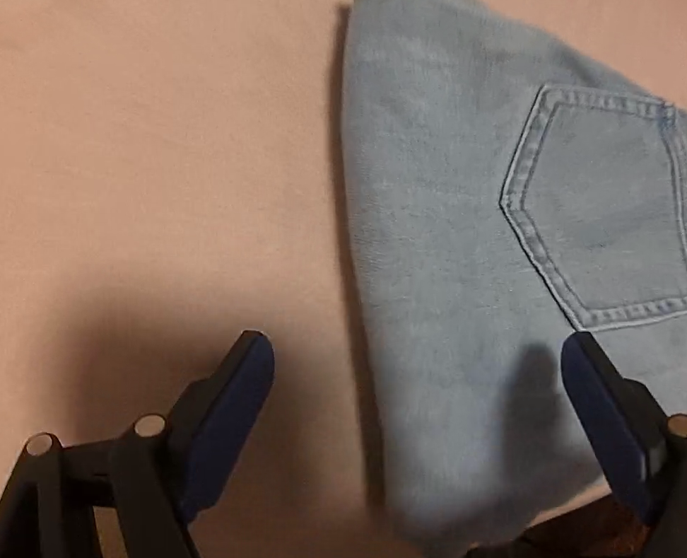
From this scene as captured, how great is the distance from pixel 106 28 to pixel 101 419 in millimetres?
148

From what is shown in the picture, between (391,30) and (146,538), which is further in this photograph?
(391,30)

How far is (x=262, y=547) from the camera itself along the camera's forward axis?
10.6cm

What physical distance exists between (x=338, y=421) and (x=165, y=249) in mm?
72

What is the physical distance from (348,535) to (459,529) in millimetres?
32

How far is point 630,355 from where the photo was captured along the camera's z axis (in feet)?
0.463

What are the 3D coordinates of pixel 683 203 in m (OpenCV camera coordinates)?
(0.168, -0.034, 0.166)

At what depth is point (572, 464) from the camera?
0.119m

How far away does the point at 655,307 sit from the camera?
151 millimetres

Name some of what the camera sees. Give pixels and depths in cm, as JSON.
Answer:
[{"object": "bed", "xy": [103, 80], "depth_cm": 13.4}, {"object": "pants", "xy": [520, 213], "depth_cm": 14.7}]

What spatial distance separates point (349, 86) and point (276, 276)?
0.233 feet

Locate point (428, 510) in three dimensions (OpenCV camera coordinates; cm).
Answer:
(2.1, 6.5, 10.7)

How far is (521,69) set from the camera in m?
0.157

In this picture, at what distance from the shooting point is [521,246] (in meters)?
0.144

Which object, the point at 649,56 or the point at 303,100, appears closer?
the point at 303,100

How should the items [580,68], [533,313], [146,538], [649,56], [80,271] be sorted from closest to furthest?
[146,538]
[80,271]
[533,313]
[580,68]
[649,56]

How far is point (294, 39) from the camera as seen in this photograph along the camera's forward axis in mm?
166

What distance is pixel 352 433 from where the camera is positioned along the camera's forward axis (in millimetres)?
123
